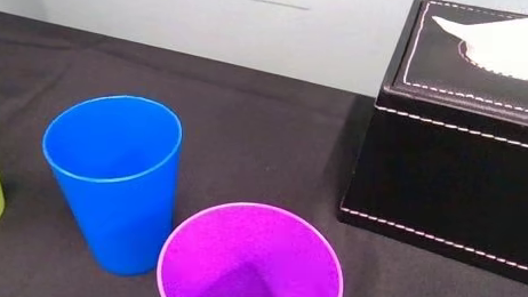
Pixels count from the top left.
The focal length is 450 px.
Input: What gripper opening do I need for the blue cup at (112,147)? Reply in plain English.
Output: Approximately 5.3 cm.
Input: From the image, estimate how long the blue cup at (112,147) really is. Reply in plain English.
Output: 8.9 cm.
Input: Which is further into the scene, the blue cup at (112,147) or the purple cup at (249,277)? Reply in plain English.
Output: The blue cup, by depth.
